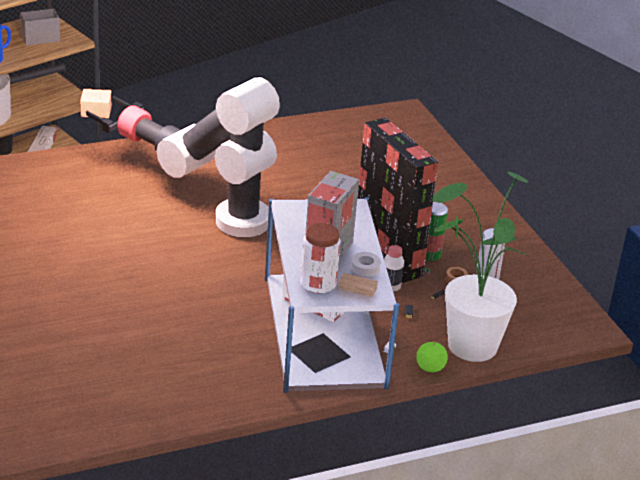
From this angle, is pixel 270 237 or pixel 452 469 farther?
pixel 270 237

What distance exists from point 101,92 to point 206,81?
234.0cm

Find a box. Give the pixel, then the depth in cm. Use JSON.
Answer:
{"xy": [335, 206], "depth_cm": 278.6}

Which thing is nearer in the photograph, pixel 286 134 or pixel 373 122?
pixel 373 122

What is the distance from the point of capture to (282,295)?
3099mm

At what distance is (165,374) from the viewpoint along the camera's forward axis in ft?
9.495

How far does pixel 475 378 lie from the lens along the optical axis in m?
2.958

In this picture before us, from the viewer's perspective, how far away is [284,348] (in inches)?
116.75

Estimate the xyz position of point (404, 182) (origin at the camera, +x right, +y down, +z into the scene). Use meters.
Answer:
(0.182, -0.124, 3.091)

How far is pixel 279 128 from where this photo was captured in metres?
3.732

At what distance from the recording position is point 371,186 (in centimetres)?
321.8

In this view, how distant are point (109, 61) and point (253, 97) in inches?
103.85

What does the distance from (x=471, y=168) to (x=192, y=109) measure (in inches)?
88.03

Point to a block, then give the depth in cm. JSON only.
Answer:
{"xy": [358, 284], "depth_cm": 280.3}

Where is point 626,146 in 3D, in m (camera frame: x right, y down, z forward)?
(1.205, -0.368, 5.644)

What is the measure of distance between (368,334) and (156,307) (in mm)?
458

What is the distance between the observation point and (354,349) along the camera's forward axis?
2978mm

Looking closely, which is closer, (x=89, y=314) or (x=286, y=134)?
(x=89, y=314)

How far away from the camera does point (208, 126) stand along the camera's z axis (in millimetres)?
3247
